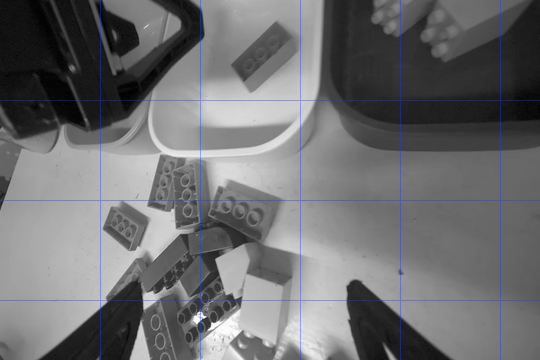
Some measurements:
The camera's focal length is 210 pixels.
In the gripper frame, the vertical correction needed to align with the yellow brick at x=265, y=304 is 67 mm down.
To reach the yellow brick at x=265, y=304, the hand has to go right.
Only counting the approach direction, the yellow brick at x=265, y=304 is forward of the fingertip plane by 37 mm.
